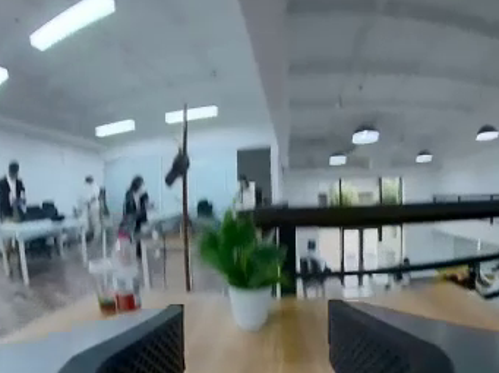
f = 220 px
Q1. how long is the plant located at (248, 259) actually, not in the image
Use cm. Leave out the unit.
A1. 19.6

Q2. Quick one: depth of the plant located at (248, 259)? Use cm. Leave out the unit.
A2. 46.6

